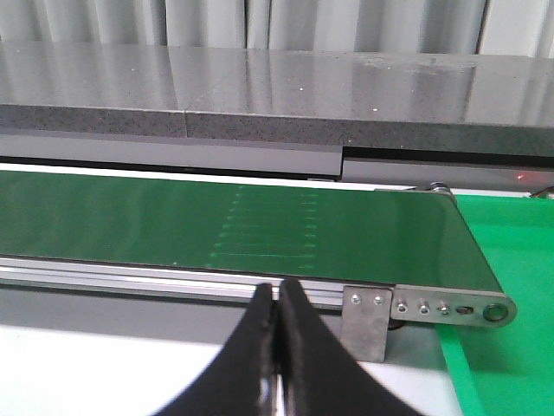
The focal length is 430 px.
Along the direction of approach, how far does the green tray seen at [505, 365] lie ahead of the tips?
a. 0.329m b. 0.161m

b

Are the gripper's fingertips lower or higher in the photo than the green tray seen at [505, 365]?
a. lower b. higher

b

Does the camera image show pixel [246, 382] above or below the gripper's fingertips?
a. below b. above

a

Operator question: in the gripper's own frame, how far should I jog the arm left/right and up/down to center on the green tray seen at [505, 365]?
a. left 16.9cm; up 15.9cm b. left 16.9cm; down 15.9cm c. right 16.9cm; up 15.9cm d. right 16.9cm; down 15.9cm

d

